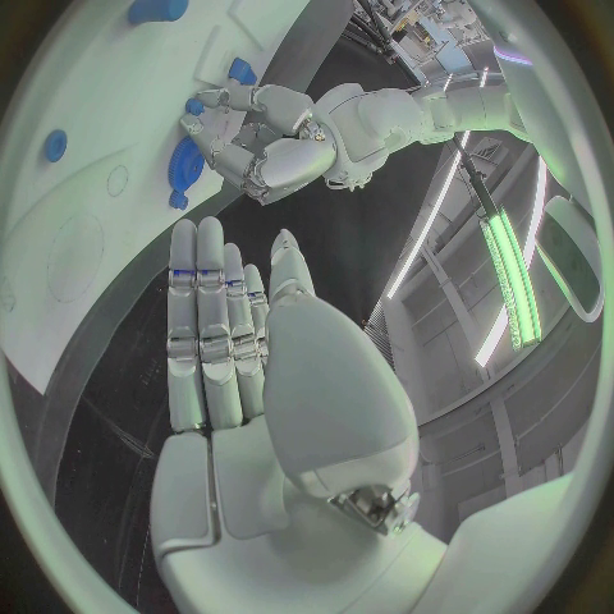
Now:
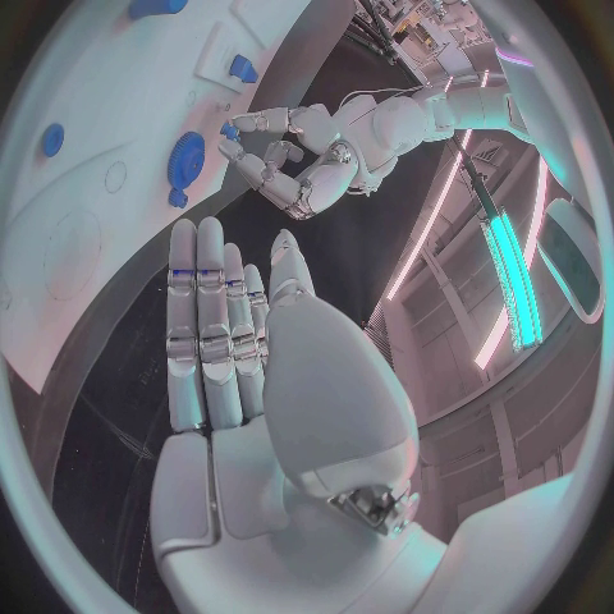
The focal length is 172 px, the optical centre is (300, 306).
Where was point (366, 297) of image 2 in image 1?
[366, 296]
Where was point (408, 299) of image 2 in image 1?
[408, 298]
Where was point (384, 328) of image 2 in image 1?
[384, 326]
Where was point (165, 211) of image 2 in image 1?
[166, 213]
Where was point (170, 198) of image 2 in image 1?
[171, 200]
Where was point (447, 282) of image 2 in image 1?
[447, 280]
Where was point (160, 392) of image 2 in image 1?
[161, 392]
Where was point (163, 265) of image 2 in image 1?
[164, 266]
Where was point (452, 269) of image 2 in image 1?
[452, 267]
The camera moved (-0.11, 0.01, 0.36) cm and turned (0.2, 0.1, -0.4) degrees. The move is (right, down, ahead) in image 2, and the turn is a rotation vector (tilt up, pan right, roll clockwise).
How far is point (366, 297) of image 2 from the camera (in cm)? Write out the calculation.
Match in image 1: (366, 296)
Lens distortion: small
With the camera's turn undone = (366, 296) rotated by (-0.2, -0.1, 0.4) degrees = (366, 297)
Disparity in x = 366 - 366 = 0 px, too small to triangulate
Estimated depth ≈ 135.9 cm
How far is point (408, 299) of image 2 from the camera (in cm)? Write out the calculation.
Match in image 1: (408, 298)
Lens distortion: too large to triangulate
Estimated depth ≈ 286.5 cm
